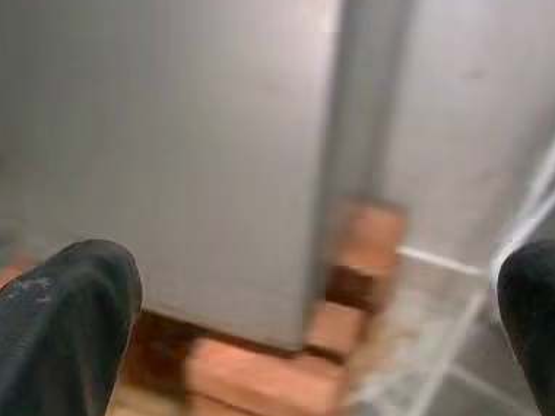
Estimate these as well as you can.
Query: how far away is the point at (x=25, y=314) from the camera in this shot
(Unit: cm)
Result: 6.9 cm
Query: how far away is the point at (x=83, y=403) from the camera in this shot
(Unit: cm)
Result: 7.9 cm
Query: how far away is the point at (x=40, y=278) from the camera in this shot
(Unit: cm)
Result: 7.7 cm
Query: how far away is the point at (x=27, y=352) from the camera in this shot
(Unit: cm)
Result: 6.4 cm
